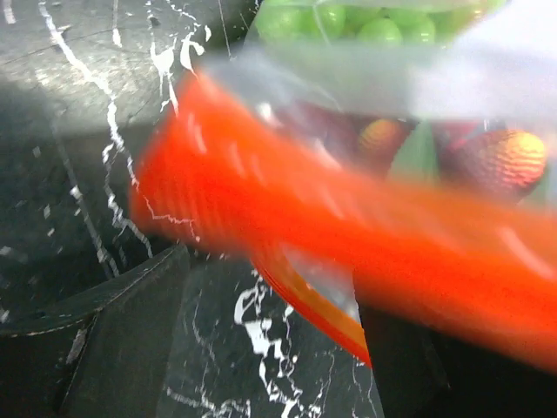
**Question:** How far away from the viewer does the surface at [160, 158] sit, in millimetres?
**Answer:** About 151 mm

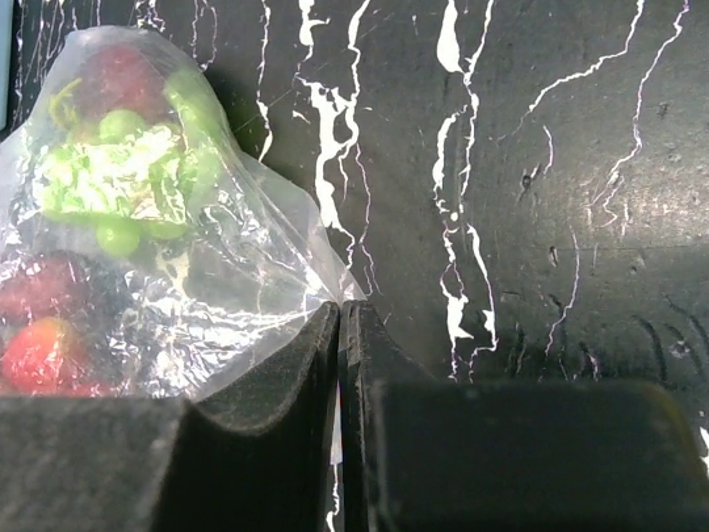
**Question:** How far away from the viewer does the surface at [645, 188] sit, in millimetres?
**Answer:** About 150 mm

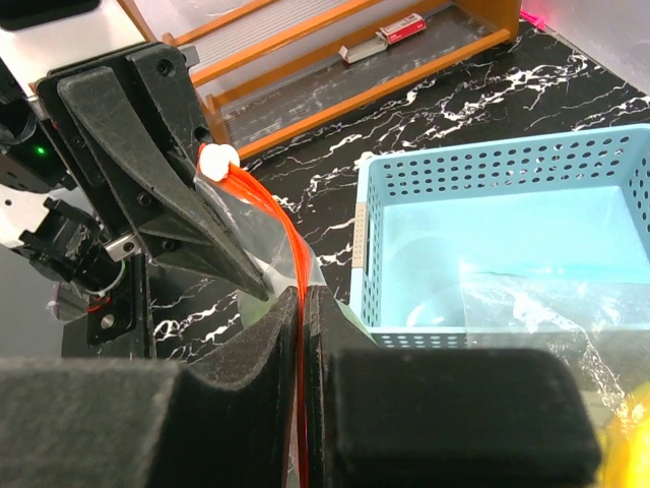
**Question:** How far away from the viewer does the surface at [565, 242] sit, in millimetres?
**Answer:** About 426 mm

